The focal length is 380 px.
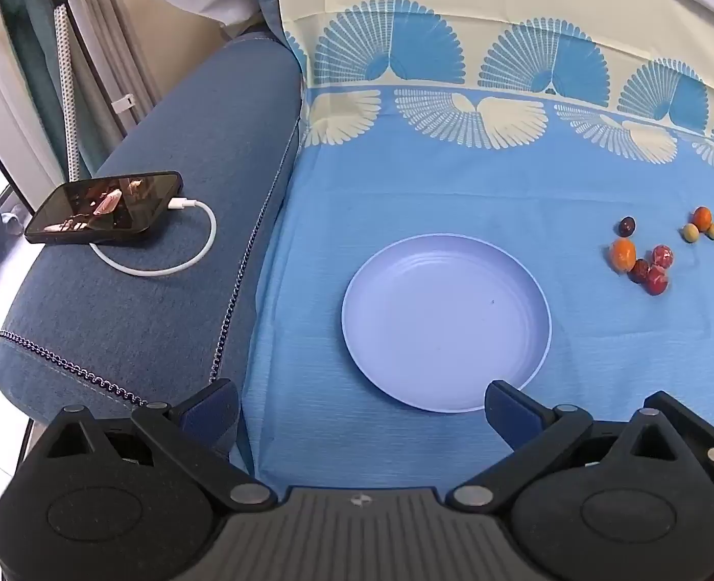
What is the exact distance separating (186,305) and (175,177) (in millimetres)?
107

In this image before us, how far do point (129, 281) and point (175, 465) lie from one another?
0.743ft

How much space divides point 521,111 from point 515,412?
638 mm

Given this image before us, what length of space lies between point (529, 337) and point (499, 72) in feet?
1.66

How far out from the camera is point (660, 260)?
35.9 centimetres

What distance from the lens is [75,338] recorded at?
0.688ft

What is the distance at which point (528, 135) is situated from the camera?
21.50 inches

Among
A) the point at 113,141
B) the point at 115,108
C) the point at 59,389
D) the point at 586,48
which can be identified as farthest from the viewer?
the point at 113,141

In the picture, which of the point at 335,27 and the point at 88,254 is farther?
the point at 335,27

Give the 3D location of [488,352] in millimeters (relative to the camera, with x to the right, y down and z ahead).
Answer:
(122, 58, 335)

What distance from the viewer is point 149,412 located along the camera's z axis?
0.282ft

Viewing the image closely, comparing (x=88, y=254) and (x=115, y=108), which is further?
(x=115, y=108)

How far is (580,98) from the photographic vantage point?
22.46 inches

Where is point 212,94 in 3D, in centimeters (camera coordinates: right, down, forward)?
(-19.0, -25.6, 42.6)

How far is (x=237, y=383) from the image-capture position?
31.5 centimetres

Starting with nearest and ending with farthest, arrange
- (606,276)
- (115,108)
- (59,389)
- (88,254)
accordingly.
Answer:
(59,389) < (88,254) < (606,276) < (115,108)

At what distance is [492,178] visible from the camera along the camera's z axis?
1.621ft

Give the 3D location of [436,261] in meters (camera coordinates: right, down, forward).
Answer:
(0.086, -0.032, 0.401)

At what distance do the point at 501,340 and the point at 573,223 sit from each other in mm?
214

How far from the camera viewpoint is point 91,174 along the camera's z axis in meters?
0.67

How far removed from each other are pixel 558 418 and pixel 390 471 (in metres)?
0.23

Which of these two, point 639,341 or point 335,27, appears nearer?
point 639,341

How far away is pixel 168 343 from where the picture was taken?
0.26m
